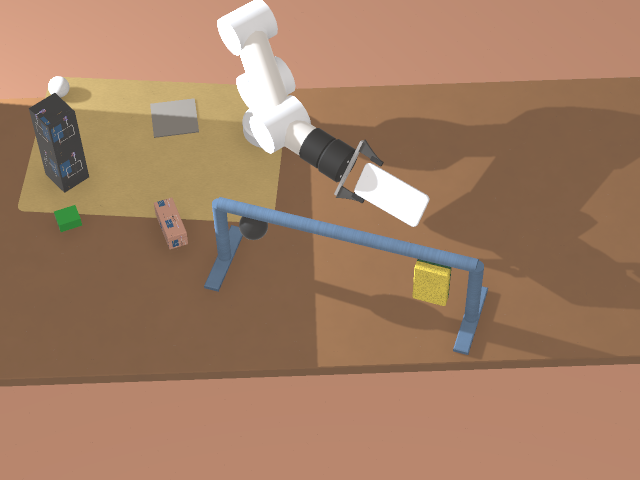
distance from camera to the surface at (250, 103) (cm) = 309
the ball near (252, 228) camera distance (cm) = 284
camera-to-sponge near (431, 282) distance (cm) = 280
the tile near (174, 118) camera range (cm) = 323
